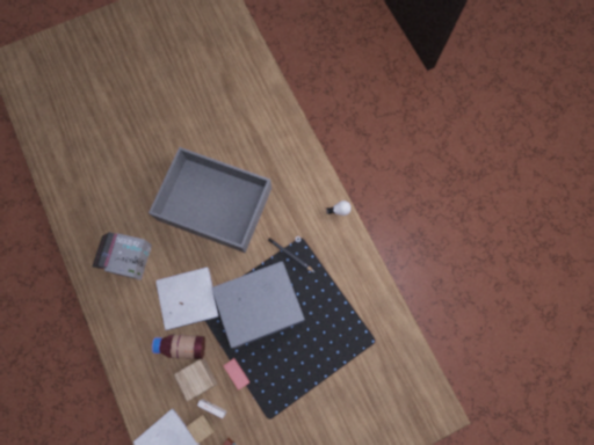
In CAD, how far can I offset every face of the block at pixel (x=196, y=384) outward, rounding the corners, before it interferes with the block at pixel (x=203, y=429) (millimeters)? 36
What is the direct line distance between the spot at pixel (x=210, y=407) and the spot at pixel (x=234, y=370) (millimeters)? 81
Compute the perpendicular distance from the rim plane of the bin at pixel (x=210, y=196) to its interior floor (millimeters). 56
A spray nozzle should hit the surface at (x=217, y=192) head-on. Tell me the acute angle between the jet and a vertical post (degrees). 0
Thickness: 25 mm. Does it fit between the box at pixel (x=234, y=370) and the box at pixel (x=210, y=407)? Yes.
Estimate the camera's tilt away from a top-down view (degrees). 14
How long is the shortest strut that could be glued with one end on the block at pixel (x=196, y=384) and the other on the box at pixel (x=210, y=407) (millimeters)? 10
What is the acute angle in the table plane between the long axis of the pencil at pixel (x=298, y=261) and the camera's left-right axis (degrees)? 36
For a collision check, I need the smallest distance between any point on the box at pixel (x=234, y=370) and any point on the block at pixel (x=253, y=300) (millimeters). 21
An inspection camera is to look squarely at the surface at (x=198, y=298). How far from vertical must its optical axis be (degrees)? 0
